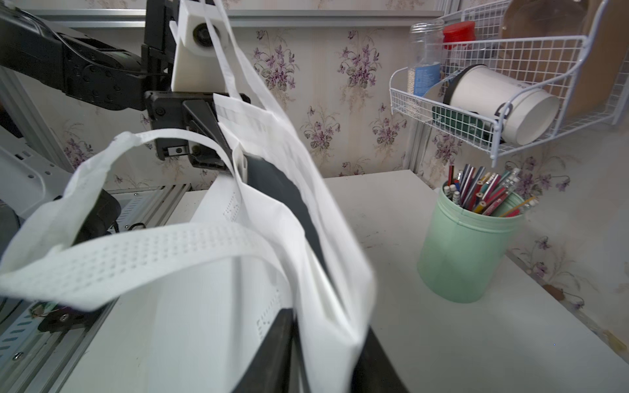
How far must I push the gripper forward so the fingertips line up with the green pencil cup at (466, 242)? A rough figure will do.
18 cm
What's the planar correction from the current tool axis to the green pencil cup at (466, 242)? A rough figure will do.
Right by 20 cm, down by 10 cm
